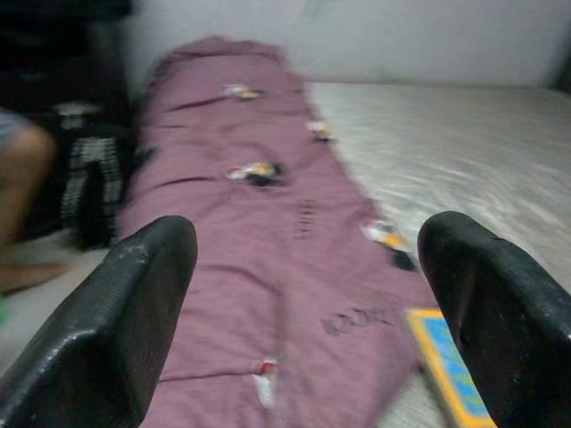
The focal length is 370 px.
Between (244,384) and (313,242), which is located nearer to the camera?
(244,384)

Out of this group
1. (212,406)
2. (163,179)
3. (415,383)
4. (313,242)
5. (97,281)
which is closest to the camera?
(97,281)

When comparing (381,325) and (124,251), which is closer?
(124,251)

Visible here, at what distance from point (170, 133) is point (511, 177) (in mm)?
857

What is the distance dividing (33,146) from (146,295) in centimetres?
91.5

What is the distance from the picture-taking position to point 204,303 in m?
0.467

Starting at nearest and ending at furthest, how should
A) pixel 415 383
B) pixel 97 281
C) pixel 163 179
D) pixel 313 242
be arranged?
1. pixel 97 281
2. pixel 415 383
3. pixel 313 242
4. pixel 163 179

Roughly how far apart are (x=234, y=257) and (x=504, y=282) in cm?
50.0

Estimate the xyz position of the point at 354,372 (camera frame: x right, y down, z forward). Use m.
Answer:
(0.070, 0.166, 0.381)

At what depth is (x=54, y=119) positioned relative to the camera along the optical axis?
3.167 feet

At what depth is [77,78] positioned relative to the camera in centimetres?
93.9

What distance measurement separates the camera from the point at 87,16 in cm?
87.7

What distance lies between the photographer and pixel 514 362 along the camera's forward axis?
66 mm

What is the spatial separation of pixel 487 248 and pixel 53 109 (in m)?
1.131

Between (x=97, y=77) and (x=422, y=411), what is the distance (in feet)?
3.397

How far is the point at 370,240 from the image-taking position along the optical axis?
2.041ft

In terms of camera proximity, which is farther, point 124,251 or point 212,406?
point 212,406

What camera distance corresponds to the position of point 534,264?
70 millimetres

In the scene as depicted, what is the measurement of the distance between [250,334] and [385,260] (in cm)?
27.1

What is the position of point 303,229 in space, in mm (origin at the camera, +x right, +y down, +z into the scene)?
(27, 27, 630)

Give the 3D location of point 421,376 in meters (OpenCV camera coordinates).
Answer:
(0.160, 0.195, 0.435)

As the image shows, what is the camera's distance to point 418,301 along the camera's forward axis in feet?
1.737

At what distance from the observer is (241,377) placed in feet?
1.235
